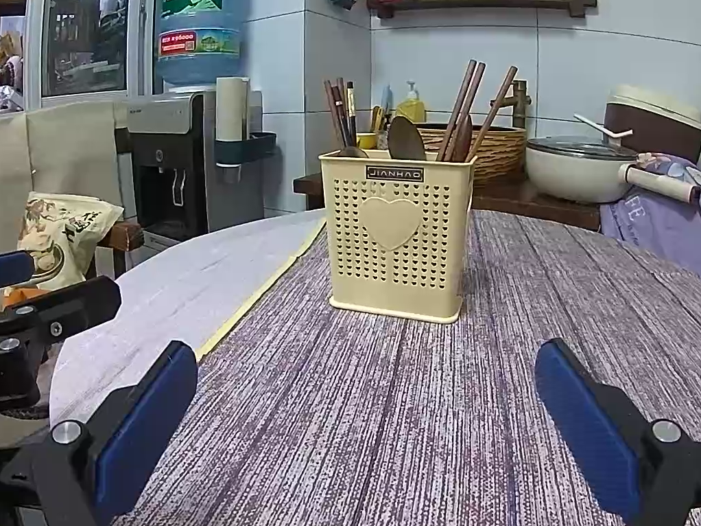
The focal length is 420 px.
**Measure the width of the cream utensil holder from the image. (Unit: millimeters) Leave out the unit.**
132

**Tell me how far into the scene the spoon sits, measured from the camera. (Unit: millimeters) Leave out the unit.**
418

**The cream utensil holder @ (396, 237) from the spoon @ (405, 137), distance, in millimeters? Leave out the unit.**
104

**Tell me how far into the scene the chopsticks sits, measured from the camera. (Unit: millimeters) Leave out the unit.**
408

